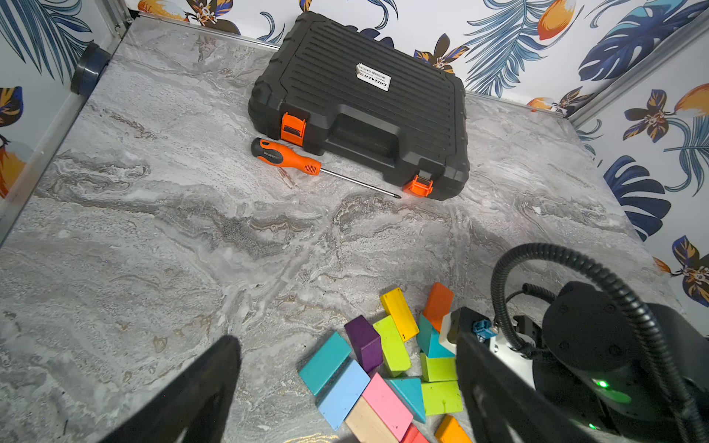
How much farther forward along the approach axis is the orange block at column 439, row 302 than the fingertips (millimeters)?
Around 200 mm

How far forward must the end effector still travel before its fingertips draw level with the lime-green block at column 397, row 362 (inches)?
Around 5.3 in

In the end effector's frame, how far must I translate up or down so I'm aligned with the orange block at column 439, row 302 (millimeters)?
Down by 185 mm

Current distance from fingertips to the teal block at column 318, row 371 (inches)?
Around 9.0 in

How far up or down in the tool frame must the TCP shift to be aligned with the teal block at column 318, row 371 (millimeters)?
Down by 195 mm

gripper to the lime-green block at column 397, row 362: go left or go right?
Right

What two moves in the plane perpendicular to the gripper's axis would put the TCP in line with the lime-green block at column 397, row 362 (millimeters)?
Right by 61 mm, down by 213 mm

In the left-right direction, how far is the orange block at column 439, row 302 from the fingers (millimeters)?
Right by 131 mm

